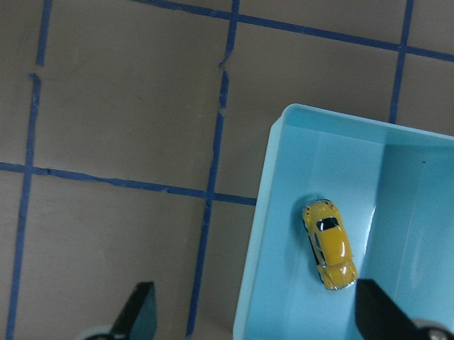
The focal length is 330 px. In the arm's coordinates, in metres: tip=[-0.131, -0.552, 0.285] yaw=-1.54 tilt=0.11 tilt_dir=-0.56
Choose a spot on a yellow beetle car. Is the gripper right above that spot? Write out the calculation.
Yellow beetle car: pixel (322, 219)
Where the gripper would land: (225, 213)
Offset right in the picture ≈ 0.124 m
Offset up in the picture ≈ -0.008 m
Picture right, in the arm's axes = (cos(yaw), sin(yaw)) = (cos(-1.54), sin(-1.54)) = (0.031, -1.000)
Picture up, in the arm's axes = (-sin(yaw), cos(yaw)) = (1.000, 0.031)
Move = offset right * picture right + offset up * picture up = 0.124 * (0.031, -1.000) + (-0.008) * (1.000, 0.031) = (-0.004, -0.124) m
Target = tip + move = (-0.131, -0.552) + (-0.004, -0.124) = (-0.135, -0.676) m
Length of the move = sqrt((-0.004)^2 + (-0.124)^2) = 0.124 m
Lined up (within 0.02 m)? 0.124 >= 0.02, so no
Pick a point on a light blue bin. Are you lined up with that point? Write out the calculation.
Light blue bin: pixel (386, 173)
Where the gripper would land: (225, 213)
Offset right in the picture ≈ 0.228 m
Offset up in the picture ≈ 0.049 m
Picture right, in the arm's axes = (cos(yaw), sin(yaw)) = (cos(-1.54), sin(-1.54)) = (0.031, -1.000)
Picture up, in the arm's axes = (-sin(yaw), cos(yaw)) = (1.000, 0.031)
Move = offset right * picture right + offset up * picture up = 0.228 * (0.031, -1.000) + 0.049 * (1.000, 0.031) = (0.056, -0.226) m
Target = tip + move = (-0.131, -0.552) + (0.056, -0.226) = (-0.075, -0.778) m
Length of the move = sqrt(0.056^2 + (-0.226)^2) = 0.233 m
Lined up (within 0.02 m)? 0.233 >= 0.02, so no
